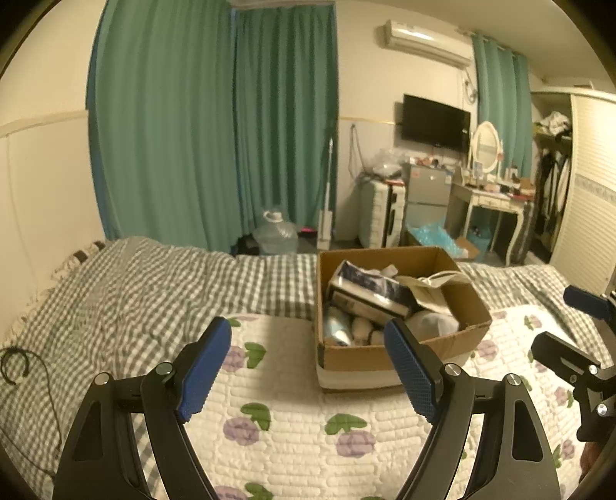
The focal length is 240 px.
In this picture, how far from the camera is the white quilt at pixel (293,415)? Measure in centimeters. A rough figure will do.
25
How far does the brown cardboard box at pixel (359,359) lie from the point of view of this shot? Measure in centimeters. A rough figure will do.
23
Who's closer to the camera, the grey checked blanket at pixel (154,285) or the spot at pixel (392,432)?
spot at pixel (392,432)
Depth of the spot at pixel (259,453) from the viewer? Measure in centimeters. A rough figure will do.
21
